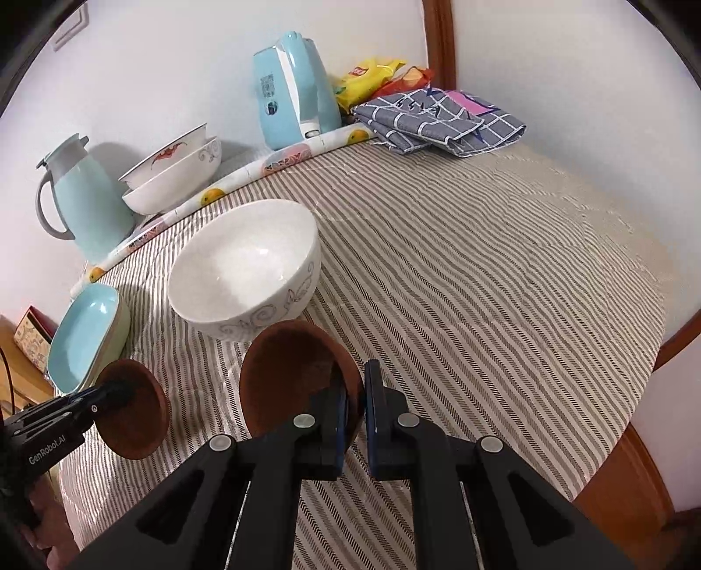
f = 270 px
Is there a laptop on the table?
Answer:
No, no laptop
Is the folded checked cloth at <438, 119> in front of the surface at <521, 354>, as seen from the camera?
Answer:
No
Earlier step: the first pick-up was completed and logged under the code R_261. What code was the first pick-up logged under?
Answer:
The first pick-up was logged under the code R_261.
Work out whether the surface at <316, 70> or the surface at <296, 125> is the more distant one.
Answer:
The surface at <296, 125>
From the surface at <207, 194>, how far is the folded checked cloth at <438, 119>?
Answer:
375 mm
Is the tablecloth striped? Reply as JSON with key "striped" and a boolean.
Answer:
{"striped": true}
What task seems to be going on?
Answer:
Moving bowls on a table
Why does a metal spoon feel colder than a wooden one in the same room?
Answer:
Metal conducts heat away from your hand faster than wood does.
